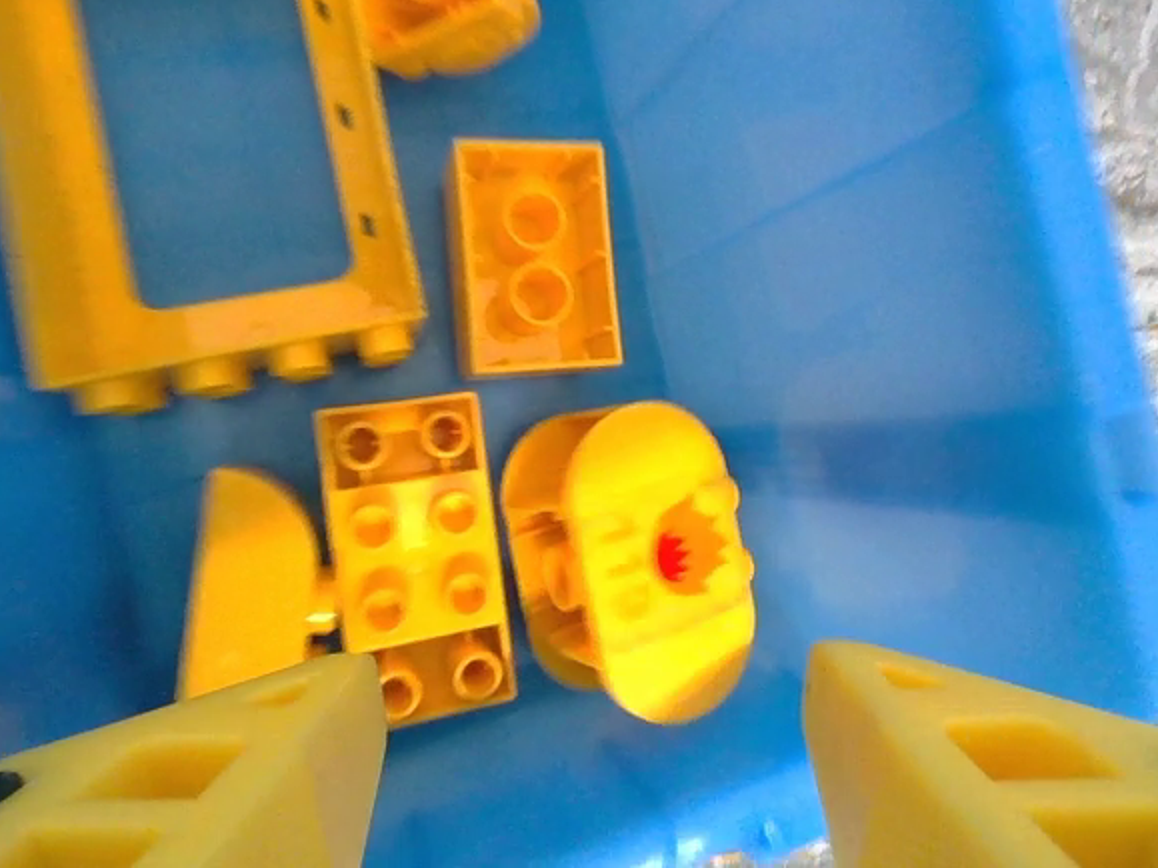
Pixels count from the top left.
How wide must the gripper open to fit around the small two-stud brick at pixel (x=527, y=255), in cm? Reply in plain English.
I'd put it at 3.3 cm.
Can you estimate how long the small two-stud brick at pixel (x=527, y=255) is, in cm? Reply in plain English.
4.8 cm end to end.
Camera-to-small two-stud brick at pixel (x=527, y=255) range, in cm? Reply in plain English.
16.3 cm from the camera.
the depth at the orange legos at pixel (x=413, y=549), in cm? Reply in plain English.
Estimated at 15.2 cm.
